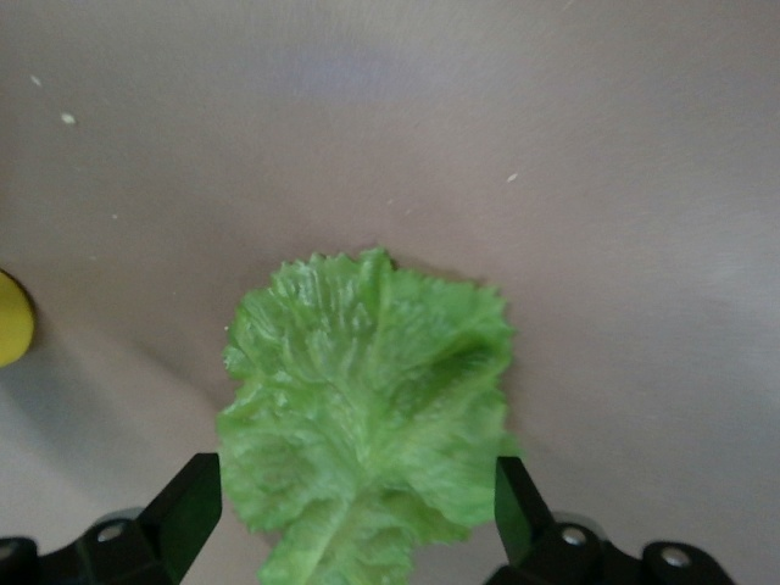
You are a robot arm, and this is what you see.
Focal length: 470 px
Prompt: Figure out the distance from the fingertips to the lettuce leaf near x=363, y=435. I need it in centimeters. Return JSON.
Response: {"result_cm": 1.1}

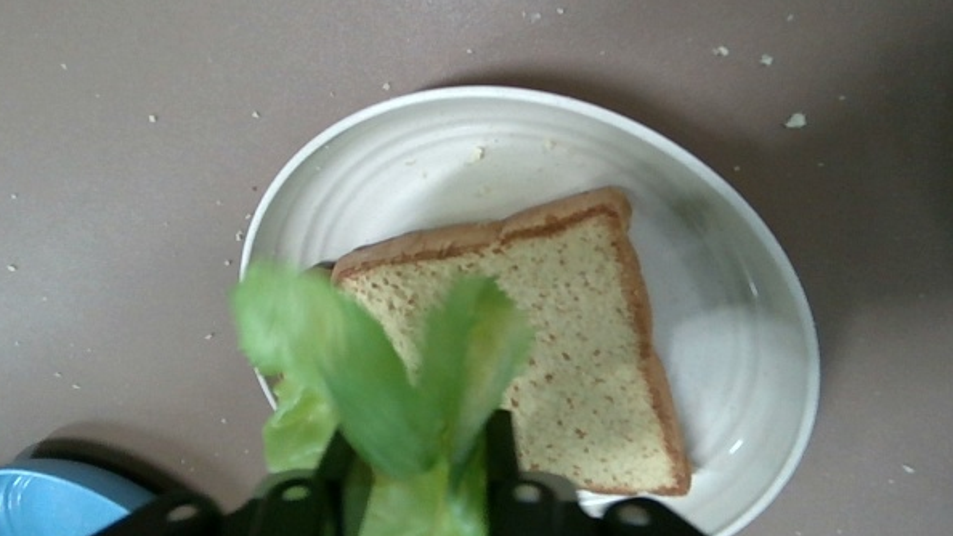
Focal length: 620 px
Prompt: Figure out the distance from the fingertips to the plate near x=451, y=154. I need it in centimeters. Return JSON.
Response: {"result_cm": 9.2}

